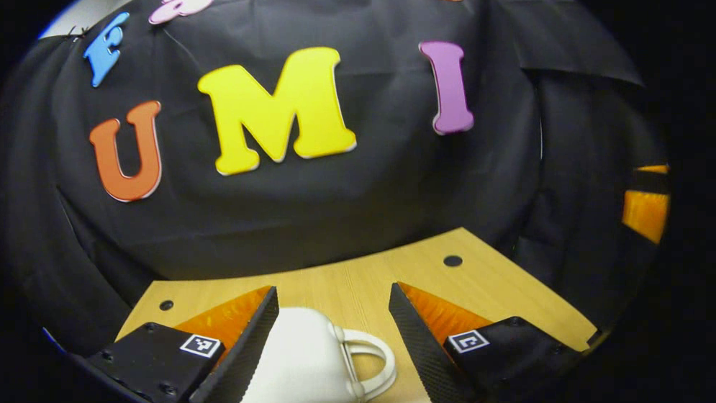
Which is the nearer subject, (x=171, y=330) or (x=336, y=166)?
(x=171, y=330)

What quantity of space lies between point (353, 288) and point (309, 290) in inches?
4.64

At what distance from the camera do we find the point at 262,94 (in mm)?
424

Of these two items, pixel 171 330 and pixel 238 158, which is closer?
pixel 171 330

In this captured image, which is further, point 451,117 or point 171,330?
point 451,117

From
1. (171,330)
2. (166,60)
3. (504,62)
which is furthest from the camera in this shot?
(504,62)

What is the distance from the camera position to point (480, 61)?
483 mm

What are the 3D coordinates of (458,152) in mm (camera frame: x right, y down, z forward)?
(281, -149, 574)

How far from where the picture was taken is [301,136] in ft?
1.57

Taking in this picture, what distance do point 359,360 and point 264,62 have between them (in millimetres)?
745

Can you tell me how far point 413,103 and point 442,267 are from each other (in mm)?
492

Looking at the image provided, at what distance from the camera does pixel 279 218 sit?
1.752ft

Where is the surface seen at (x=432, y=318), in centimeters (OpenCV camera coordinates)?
(3.8, 6.5, 9.4)

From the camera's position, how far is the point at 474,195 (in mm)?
636

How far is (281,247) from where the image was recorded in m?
0.57

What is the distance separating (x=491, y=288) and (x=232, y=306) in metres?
0.58

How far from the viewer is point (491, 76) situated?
50.5 centimetres

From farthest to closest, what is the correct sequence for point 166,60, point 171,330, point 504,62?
point 504,62, point 166,60, point 171,330

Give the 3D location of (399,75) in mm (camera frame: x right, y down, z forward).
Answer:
(109, -347, 473)

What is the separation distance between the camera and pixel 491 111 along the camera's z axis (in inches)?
21.47

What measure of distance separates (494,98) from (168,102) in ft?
2.96

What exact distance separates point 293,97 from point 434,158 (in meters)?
0.39

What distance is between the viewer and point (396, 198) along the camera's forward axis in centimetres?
58.5
